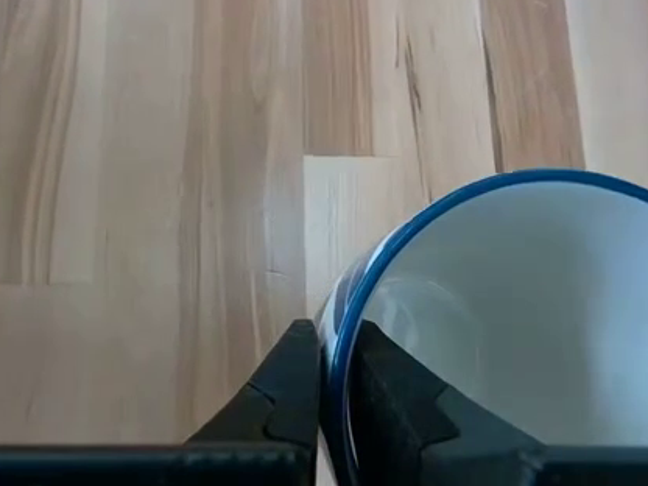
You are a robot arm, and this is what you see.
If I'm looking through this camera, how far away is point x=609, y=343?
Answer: Approximately 12.8 centimetres.
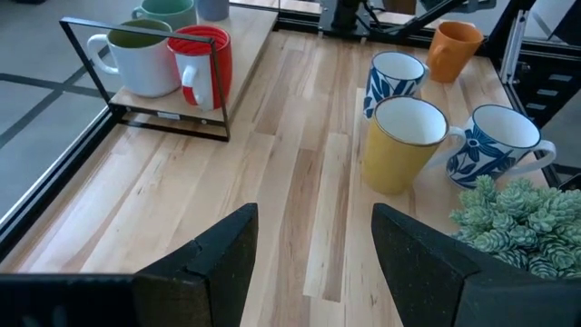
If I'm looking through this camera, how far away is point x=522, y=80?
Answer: Approximately 72.7 centimetres.
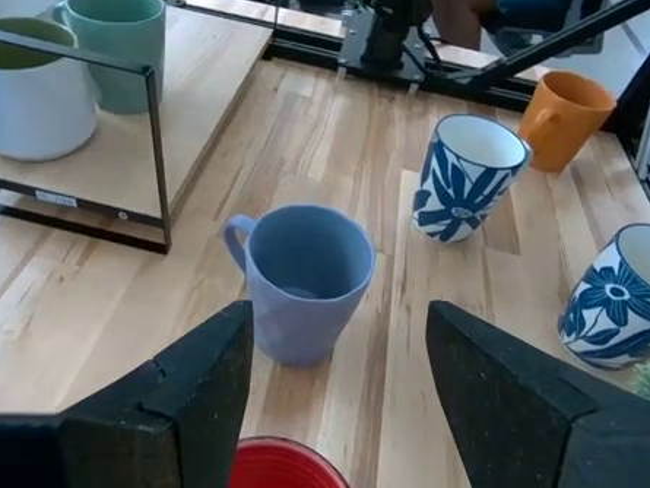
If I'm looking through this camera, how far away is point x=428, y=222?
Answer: Approximately 48.2 centimetres.
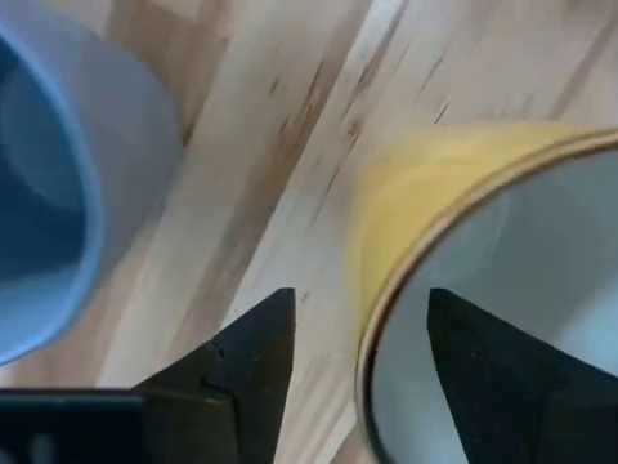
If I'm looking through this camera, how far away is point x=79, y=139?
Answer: Approximately 7.9 centimetres.
